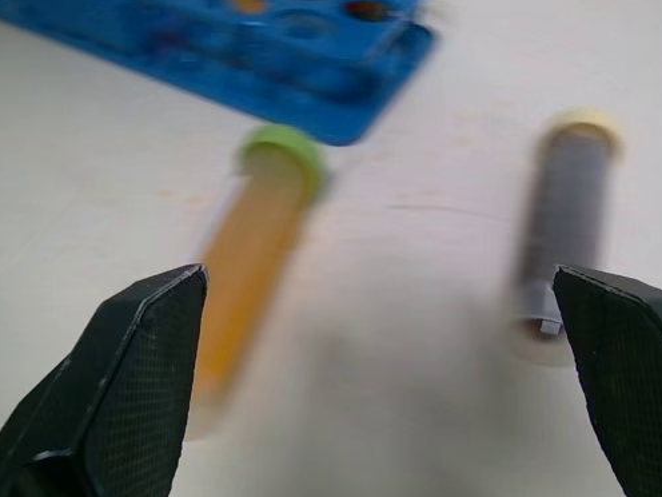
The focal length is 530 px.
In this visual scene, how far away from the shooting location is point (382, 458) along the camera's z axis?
0.481ft

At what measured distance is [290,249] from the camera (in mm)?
189

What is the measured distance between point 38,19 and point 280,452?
0.920 ft

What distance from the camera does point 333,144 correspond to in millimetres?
252

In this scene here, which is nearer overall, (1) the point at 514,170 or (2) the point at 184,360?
(2) the point at 184,360

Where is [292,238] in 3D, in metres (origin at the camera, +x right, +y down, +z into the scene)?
(-0.013, -0.004, 0.190)

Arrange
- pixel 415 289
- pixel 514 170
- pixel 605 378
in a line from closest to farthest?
pixel 605 378 < pixel 415 289 < pixel 514 170

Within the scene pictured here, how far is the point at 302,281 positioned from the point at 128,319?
126mm

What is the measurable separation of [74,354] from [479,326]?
14.7cm

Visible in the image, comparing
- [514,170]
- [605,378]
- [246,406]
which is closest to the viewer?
[605,378]

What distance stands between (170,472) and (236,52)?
0.237 m

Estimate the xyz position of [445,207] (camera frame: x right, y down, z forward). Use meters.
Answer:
(0.050, -0.018, 0.228)

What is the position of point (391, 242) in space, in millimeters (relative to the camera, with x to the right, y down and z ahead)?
(25, -3, 211)

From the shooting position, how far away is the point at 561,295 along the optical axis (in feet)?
0.321

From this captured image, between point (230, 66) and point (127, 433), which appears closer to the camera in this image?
point (127, 433)

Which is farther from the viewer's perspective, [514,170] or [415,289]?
[514,170]

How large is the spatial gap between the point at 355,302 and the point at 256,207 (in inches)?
1.90

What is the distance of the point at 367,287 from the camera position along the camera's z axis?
0.635ft

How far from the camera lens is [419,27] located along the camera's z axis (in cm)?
32.9

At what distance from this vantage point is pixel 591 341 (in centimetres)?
8.7

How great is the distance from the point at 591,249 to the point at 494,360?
5.5cm

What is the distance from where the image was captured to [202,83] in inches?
10.66

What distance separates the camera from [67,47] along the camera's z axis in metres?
0.292
